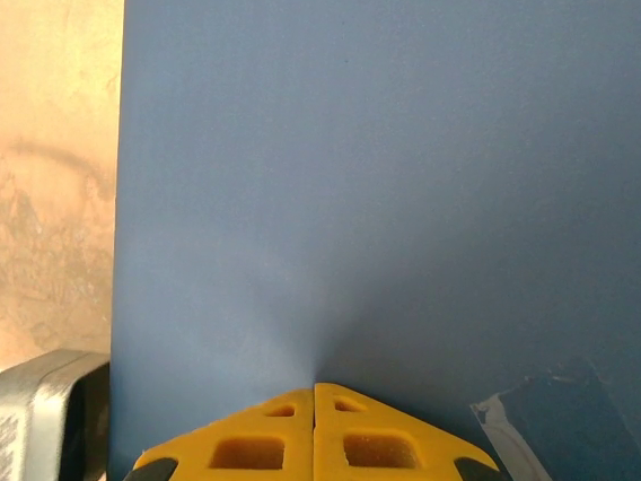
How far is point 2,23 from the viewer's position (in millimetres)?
277

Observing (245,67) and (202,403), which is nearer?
(245,67)

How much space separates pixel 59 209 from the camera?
0.271 metres

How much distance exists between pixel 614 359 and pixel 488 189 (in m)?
0.032

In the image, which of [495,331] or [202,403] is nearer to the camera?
[495,331]

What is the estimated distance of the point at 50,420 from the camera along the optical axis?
123 mm

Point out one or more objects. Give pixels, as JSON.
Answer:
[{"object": "clear tape strip", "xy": [555, 430]}]

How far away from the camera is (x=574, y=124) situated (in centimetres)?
6.4

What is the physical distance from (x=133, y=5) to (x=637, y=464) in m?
0.130

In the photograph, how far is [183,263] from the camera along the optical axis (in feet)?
0.344

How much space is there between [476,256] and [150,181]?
76 mm

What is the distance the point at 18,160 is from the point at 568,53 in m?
0.327

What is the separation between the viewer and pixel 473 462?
0.062 m

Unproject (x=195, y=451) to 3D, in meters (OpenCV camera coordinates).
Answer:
(-0.019, 0.031, 0.065)

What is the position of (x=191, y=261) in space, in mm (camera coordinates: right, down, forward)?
(-30, 5, 104)

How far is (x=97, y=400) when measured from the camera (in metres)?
0.144

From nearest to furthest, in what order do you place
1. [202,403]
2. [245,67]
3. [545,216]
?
1. [545,216]
2. [245,67]
3. [202,403]

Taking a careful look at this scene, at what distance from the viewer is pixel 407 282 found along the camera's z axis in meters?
0.079
